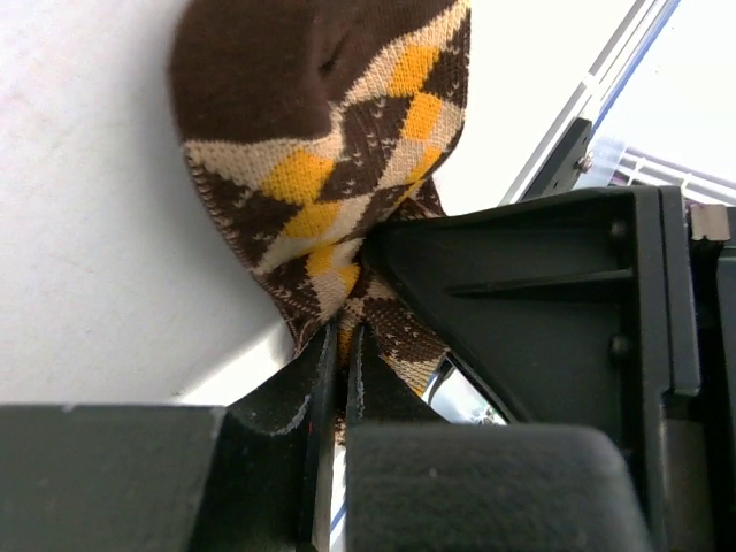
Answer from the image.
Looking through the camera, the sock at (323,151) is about 9.0 centimeters away.
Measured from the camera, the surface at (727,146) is 48.1 centimeters away.
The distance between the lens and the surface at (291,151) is 8.5 centimeters.
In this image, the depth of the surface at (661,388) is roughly 9.0 centimeters.
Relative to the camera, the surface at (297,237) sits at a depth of 10.4 centimeters.
